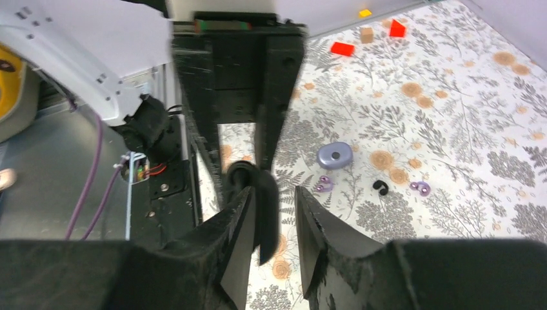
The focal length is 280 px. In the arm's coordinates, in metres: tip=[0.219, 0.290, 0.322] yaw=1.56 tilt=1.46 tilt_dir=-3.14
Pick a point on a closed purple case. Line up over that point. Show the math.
Closed purple case: pixel (334, 155)
Going straight down, the gripper lands at: (313, 287)
Offset right in the picture ≈ 0.055 m
Offset up in the picture ≈ 0.205 m
Picture right, in the arm's axes = (cos(yaw), sin(yaw)) = (cos(1.56), sin(1.56)) = (0.011, 1.000)
Picture up, in the arm's axes = (-sin(yaw), cos(yaw)) = (-1.000, 0.011)
Move = offset right * picture right + offset up * picture up = 0.055 * (0.011, 1.000) + 0.205 * (-1.000, 0.011) = (-0.204, 0.057) m
New position = tip + move = (0.219, 0.290) + (-0.204, 0.057) = (0.015, 0.347) m
Distance to move = sqrt((-0.204)^2 + 0.057^2) = 0.212 m
Lined up before the move (within 0.02 m)? 0.212 >= 0.02, so no
